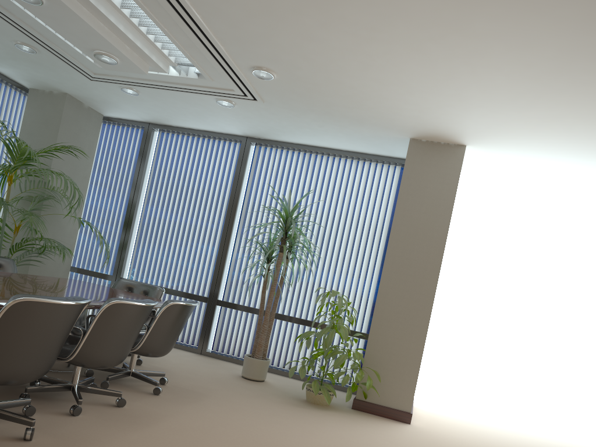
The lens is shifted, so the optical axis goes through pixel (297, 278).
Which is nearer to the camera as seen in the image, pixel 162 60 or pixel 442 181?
pixel 162 60

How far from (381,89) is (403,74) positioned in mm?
399

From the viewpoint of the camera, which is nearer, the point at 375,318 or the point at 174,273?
the point at 375,318

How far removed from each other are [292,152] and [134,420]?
4421mm

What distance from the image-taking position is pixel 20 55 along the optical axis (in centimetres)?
564

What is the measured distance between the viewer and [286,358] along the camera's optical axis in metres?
6.85

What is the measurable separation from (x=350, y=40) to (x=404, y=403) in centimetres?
361

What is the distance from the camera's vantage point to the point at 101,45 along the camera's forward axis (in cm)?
438

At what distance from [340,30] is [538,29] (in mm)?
1298

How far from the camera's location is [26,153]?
529cm

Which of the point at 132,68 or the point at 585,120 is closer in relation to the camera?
the point at 585,120

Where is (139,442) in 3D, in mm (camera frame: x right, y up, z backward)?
(-1024, -1062, -3313)

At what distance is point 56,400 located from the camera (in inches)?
150

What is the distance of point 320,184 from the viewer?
6833 millimetres

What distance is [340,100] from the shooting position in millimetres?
4975

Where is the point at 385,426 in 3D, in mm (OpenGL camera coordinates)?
(874, -1485, -5120)

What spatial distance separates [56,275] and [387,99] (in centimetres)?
517

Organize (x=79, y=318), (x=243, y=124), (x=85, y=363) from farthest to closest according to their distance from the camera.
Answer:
(x=243, y=124), (x=79, y=318), (x=85, y=363)

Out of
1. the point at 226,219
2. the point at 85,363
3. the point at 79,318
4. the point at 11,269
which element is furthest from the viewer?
the point at 226,219

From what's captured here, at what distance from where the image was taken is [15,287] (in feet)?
12.5

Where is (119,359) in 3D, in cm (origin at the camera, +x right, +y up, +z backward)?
(-133, -60, -381)

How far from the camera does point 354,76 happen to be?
14.3ft

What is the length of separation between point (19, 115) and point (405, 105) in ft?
17.7
